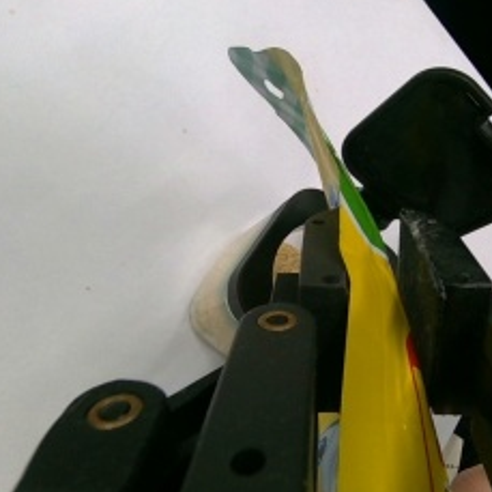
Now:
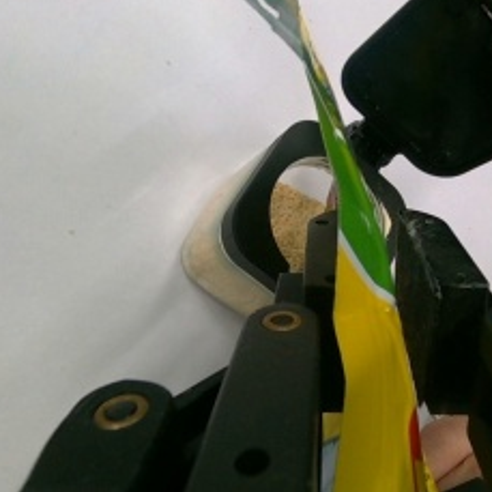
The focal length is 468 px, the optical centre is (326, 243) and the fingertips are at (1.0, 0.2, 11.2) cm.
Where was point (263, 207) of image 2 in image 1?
[266, 270]
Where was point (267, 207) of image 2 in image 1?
[271, 269]
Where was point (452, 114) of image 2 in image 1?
[444, 185]
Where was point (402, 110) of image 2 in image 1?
[399, 179]
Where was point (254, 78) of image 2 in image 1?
[262, 148]
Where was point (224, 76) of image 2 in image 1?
[234, 144]
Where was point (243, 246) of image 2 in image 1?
[247, 306]
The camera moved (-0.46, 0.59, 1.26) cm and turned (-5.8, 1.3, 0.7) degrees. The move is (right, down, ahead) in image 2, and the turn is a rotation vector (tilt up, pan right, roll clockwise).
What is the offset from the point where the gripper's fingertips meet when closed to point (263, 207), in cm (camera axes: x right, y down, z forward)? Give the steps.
Match in image 1: (266, 270)
Lens distortion: small
Corrected for the turn = (266, 270) rotated by (5.8, -1.3, -0.7) degrees = (255, 223)
Parallax in y = 223 - 207 = 16 px
Pixels from centre = 223 - 243 = -20 px
Depth = (focal length * move down - pixels from centre * move ahead) / parallax = (468 * 0.59 - (-20) * 1.26) / 16 = (276.12 - (-25.2)) / 16 = 301.32 / 16 = 18.8 cm
Right of the camera = (x - centre x) * depth / focal length = (263 - 326) * 18.8 / 468 = -2.5 cm
Down from the camera = (y - centre y) * depth / focal length = (207 - 243) * 18.8 / 468 = -1.4 cm
From the fingertips = (right, down, depth) - fingertips = (-2.5, -1.4, 18.8) - (1.0, 0.2, 11.2) = (-3.5, -1.6, 7.6) cm
Between the fingers? no
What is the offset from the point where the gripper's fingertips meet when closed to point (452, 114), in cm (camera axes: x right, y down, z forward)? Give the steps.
Match in image 1: (444, 185)
Lens distortion: small
Corrected for the turn = (444, 185) rotated by (5.8, -1.3, -0.7) degrees = (434, 135)
Parallax in y = 135 - 114 = 21 px
Pixels from centre = 135 - 243 = -108 px
Depth = (focal length * move down - pixels from centre * move ahead) / parallax = (468 * 0.59 - (-108) * 1.26) / 21 = (276.12 - (-136.08)) / 21 = 412.2 / 21 = 19.6 cm
Right of the camera = (x - centre x) * depth / focal length = (452 - 326) * 19.6 / 468 = 5.3 cm
Down from the camera = (y - centre y) * depth / focal length = (114 - 243) * 19.6 / 468 = -5.4 cm
From the fingertips = (right, down, depth) - fingertips = (5.3, -5.4, 19.6) - (1.0, 0.2, 11.2) = (4.3, -5.6, 8.4) cm
Between the fingers? no
